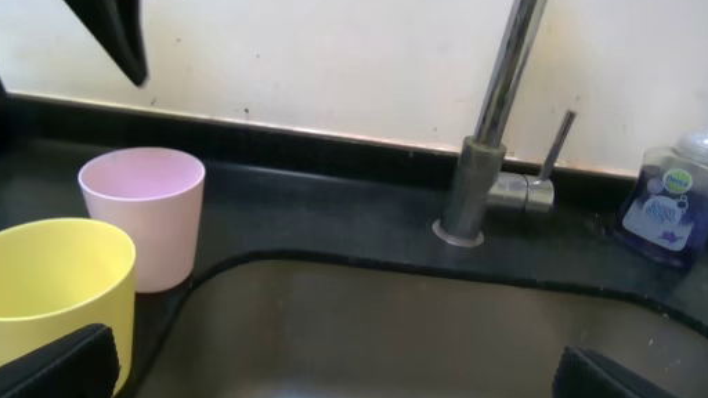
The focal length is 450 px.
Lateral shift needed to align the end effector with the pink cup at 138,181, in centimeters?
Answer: The left-right offset of the pink cup at 138,181 with respect to the end effector is 14.4 cm to the left.
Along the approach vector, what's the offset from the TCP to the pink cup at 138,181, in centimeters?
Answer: Looking down the gripper's axis, the fingertips are behind the pink cup at 138,181 by 18.2 cm.
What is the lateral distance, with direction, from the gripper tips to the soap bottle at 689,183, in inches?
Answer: The left/right displacement of the soap bottle at 689,183 relative to the tool tip is 10.5 in to the right.
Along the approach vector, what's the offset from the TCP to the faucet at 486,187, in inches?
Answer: Depth-wise, along the approach, the faucet at 486,187 lies in front of the fingers by 9.4 in.
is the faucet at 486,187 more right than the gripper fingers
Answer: Yes
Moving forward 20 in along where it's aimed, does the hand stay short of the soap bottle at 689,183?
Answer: No
